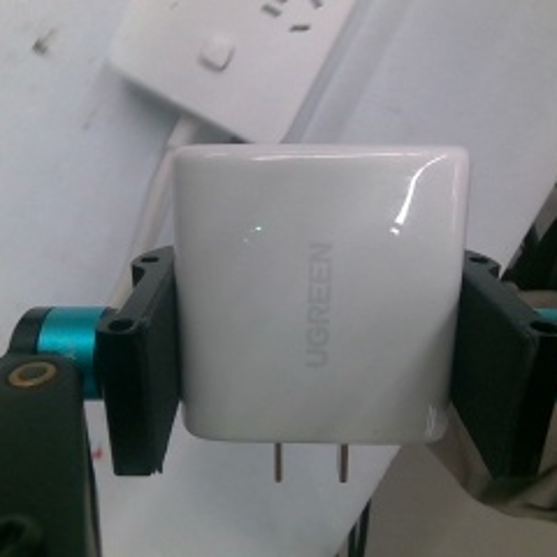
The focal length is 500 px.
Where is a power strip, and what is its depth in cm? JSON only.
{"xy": [228, 56], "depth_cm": 21.4}
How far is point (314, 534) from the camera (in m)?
0.271
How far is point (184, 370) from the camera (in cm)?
9.9
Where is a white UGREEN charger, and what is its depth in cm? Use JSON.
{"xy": [321, 226], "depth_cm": 9.0}
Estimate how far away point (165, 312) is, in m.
0.089
